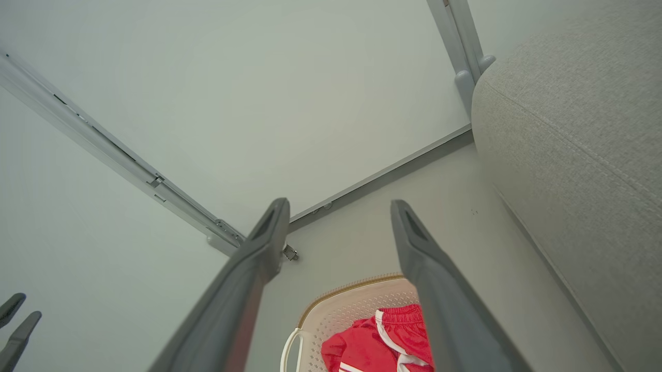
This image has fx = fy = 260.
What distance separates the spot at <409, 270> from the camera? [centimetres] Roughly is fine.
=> 9
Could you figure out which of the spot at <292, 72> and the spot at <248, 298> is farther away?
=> spot at <292, 72>
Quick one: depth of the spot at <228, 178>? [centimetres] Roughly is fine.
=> 88
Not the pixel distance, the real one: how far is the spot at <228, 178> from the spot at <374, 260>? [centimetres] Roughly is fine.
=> 56
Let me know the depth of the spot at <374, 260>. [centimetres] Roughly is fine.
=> 70
